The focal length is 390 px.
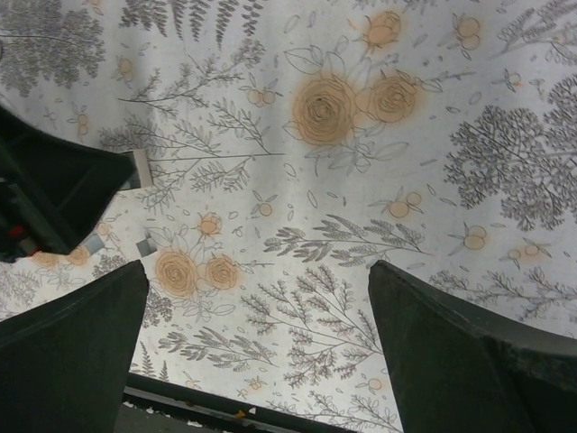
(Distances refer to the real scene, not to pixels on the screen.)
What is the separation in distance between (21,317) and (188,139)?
0.696ft

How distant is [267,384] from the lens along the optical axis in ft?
1.024

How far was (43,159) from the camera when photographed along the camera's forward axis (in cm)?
20.2

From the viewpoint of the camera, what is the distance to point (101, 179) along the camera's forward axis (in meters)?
0.238

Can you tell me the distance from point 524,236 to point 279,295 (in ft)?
0.526

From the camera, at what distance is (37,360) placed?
0.239 feet

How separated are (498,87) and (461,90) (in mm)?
18

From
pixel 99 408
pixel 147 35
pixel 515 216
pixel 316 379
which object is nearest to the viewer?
pixel 99 408

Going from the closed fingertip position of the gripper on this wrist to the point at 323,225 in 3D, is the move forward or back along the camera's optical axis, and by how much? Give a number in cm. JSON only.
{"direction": "forward", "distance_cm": 11.9}

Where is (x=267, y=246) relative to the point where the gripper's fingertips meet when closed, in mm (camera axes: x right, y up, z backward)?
(-4, -2, -135)

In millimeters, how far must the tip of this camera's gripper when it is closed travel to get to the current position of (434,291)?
65

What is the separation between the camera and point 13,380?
0.065 meters

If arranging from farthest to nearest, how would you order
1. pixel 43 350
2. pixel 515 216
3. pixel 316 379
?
pixel 316 379
pixel 515 216
pixel 43 350

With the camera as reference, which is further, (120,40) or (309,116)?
(120,40)

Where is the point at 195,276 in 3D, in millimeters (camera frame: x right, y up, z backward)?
(-75, -48, -308)

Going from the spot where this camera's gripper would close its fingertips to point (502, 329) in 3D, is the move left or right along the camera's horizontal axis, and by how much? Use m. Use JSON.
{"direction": "right", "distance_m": 0.057}

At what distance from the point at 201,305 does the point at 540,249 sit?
0.775 ft

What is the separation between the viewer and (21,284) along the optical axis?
0.373m

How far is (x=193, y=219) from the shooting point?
296 millimetres

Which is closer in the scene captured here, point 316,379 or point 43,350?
point 43,350

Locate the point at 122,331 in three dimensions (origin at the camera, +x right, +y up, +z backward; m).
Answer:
(-0.052, -0.036, -0.118)

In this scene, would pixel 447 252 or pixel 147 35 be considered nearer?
pixel 447 252

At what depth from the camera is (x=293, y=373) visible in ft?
0.994

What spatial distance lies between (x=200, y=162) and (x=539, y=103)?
0.690 feet

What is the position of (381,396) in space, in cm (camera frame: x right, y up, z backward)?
(6.7, -13.0, -28.6)

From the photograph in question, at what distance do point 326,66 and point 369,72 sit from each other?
2.6cm

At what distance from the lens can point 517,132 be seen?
22.4 cm
